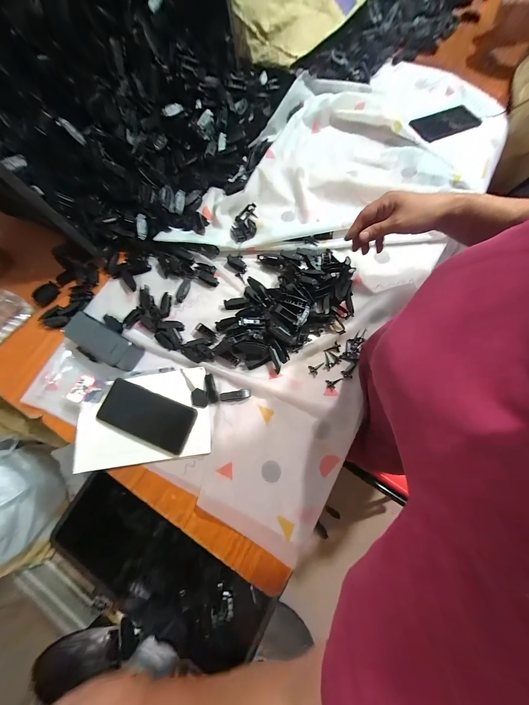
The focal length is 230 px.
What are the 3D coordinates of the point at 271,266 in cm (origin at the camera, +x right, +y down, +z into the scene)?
(1.5, -17.7, 47.2)

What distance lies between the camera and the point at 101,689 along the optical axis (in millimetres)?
247

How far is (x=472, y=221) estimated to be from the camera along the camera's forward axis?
0.321 meters

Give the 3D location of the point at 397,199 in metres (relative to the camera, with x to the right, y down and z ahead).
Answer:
(0.182, -0.209, 0.314)

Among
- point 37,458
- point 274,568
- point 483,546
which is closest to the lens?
point 483,546

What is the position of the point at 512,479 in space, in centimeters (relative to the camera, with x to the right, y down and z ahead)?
(15.0, 7.7, 14.0)

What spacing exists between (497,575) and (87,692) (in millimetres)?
419

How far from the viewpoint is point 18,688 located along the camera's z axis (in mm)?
825

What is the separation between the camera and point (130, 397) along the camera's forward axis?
0.403m

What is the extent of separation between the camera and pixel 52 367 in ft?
1.414

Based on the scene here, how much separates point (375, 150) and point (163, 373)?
668mm

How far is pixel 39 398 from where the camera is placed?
0.415 meters

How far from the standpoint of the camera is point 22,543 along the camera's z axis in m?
0.675

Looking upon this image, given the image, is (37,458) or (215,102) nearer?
(215,102)

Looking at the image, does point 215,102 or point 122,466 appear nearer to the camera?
point 122,466

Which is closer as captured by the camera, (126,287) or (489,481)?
(489,481)

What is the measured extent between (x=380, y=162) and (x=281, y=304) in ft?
1.399

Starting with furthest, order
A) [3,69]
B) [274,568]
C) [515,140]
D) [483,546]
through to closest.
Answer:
[515,140] → [3,69] → [274,568] → [483,546]

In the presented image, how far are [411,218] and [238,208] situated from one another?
13.83 inches

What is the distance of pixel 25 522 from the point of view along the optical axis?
0.684 m

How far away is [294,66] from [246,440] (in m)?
0.863

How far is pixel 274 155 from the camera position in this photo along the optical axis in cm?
51.2

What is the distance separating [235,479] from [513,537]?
0.326 meters
